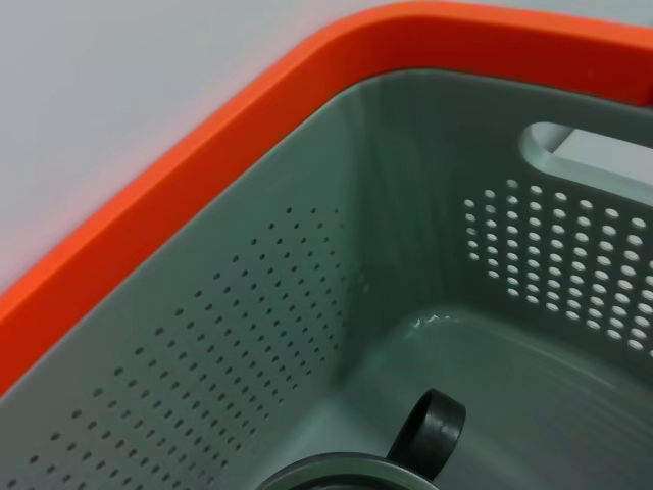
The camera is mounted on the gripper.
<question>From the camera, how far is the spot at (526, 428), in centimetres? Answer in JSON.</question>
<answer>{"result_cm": 31.3}</answer>
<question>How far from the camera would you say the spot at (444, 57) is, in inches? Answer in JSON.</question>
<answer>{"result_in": 9.0}</answer>
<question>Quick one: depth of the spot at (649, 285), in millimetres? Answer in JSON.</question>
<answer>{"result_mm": 257}</answer>
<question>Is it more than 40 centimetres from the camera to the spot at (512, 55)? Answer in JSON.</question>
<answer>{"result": false}</answer>
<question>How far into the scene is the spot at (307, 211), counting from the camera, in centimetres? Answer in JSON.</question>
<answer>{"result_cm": 26.5}</answer>
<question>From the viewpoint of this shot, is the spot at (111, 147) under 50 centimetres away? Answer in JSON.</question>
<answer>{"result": true}</answer>
